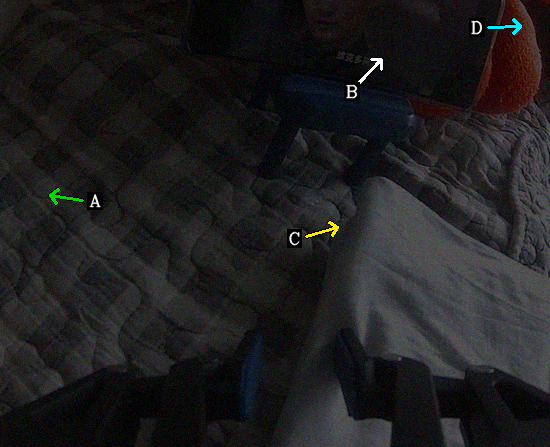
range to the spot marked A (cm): 18
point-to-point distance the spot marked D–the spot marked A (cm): 37
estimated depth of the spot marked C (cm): 22
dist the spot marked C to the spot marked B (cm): 9
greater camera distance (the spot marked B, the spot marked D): spot marked D
